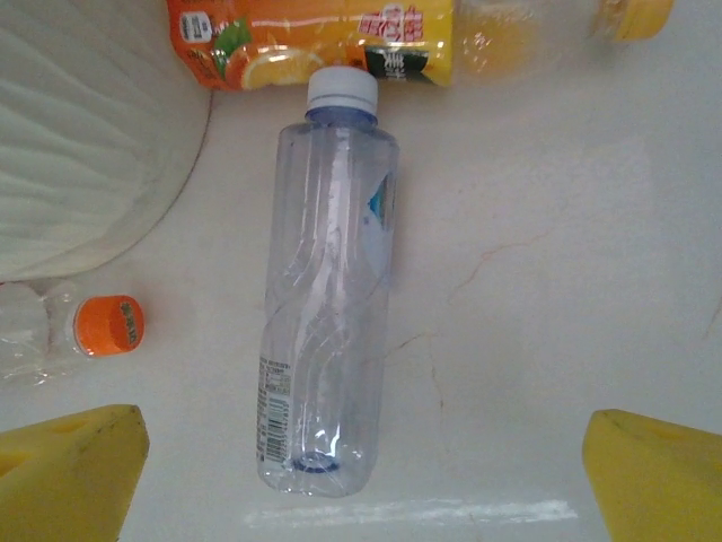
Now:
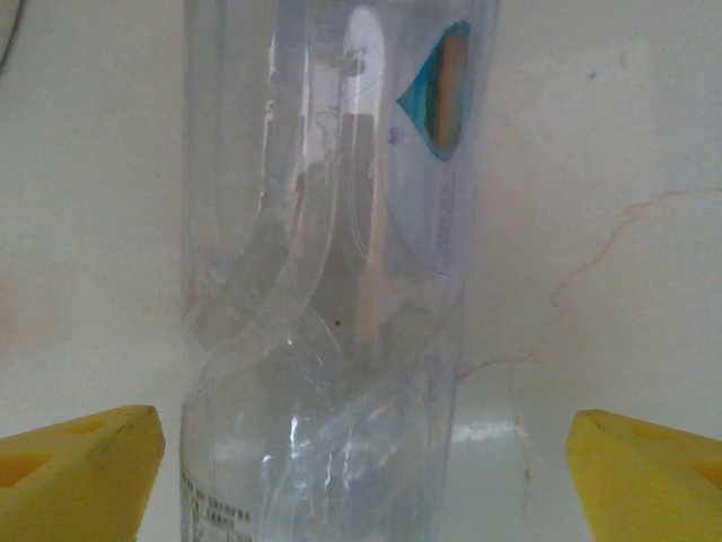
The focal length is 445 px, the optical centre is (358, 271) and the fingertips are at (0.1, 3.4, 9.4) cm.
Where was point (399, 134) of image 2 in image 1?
[369, 220]
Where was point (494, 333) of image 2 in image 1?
[418, 320]
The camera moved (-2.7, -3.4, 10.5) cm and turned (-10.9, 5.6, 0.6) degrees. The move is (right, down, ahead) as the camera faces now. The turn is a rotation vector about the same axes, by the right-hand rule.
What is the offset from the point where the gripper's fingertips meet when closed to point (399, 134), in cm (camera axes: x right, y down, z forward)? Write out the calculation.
Same point in image 1: (369, 220)
Lens distortion: small
Without the rotation = (369, 220) rotated by (10.9, -5.6, -0.6) degrees = (324, 131)
Disparity in x = 324 - 399 = -75 px
Pixels from centre = 324 - 358 = -34 px
Depth = (focal length * move right - pixels from centre * move ahead) / disparity = (445 * (-2.7) - (-34) * 10.5) / (-75) = (-1201.5 - (-357)) / (-75) = -844.5 / (-75) = 11.3 cm
Right of the camera = (x - centre x) * depth / focal length = (399 - 358) * 11.3 / 445 = 1.0 cm
Down from the camera = (y - centre y) * depth / focal length = (134 - 271) * 11.3 / 445 = -3.5 cm
From the fingertips = (right, down, depth) - fingertips = (1.0, -3.5, 11.3) - (0.1, 3.4, 9.4) = (0.9, -6.9, 1.9) cm
If I closed now, would that point be between the fingertips? no
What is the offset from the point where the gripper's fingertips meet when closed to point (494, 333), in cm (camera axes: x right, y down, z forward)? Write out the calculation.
Same point in image 1: (418, 320)
Lens distortion: small
Without the rotation = (418, 320) rotated by (10.9, -5.6, -0.6) degrees = (374, 235)
Disparity in x = 374 - 494 = -120 px
Pixels from centre = 374 - 358 = 16 px
Depth = (focal length * move right - pixels from centre * move ahead) / disparity = (445 * (-2.7) - 16 * 10.5) / (-120) = (-1201.5 - 168) / (-120) = -1369.5 / (-120) = 11.4 cm
Right of the camera = (x - centre x) * depth / focal length = (494 - 358) * 11.4 / 445 = 3.5 cm
Down from the camera = (y - centre y) * depth / focal length = (333 - 271) * 11.4 / 445 = 1.6 cm
From the fingertips = (right, down, depth) - fingertips = (3.5, 1.6, 11.4) - (0.1, 3.4, 9.4) = (3.4, -1.8, 2.0) cm
If I closed now, would that point be between the fingertips? no
